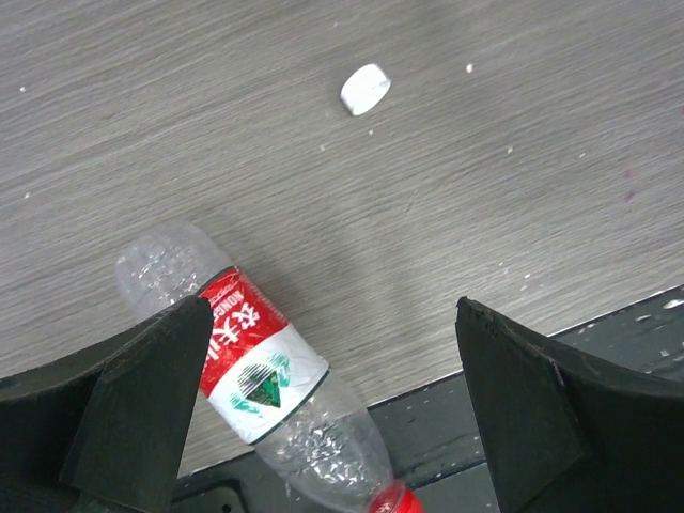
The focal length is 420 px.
**Question:** If the loose white cap at (366, 89) were moved halfway toward the red label at (245, 322), would it then be left of the red label at (245, 322) in the camera's view?
**Answer:** no

**Question:** Split the photo with one vertical cut so the loose white cap at (366, 89) and the red label at (245, 322) land in different parts: is the loose white cap at (366, 89) in the right or left part?
**Answer:** right

**Question:** Cropping in from just one edge, from which edge, bottom or top, would the red label at (245, 322) survive longer than the loose white cap at (366, 89)?
**Answer:** top

